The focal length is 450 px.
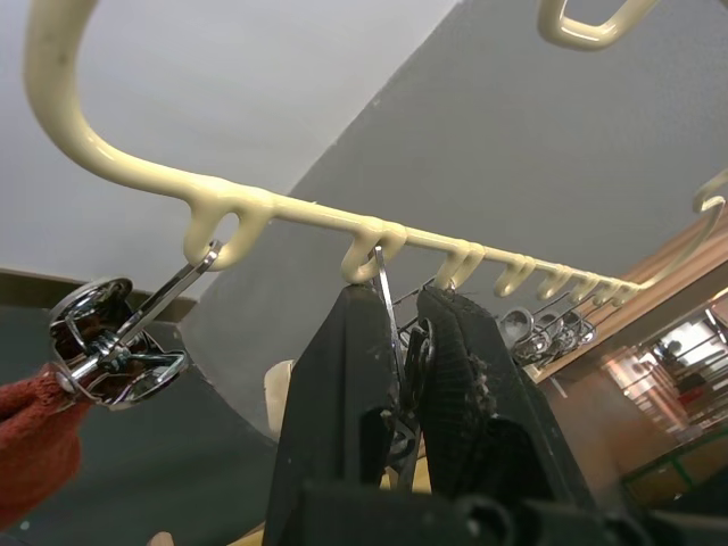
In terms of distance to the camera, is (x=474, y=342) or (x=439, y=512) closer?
(x=439, y=512)

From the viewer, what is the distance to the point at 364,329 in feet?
0.237

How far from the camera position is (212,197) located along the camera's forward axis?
0.259 feet

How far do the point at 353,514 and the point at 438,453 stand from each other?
0.028 metres

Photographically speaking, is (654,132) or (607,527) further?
(654,132)

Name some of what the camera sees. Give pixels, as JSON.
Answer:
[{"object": "clip", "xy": [393, 342]}]

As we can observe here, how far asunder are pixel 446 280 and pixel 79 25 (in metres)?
0.102

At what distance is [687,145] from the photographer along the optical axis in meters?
0.674

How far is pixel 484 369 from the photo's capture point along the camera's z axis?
0.069m

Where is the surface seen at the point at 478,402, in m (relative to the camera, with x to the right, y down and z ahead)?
(0.016, 0.018, 0.064)

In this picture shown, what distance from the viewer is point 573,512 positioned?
0.164ft

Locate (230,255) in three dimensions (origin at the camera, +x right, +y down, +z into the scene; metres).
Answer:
(-0.027, -0.004, 0.091)

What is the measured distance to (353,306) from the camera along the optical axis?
0.077 meters

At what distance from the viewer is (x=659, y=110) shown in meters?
0.680

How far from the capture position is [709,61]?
64.9 centimetres

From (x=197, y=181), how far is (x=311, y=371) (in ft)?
0.126

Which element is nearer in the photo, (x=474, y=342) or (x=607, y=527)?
(x=607, y=527)
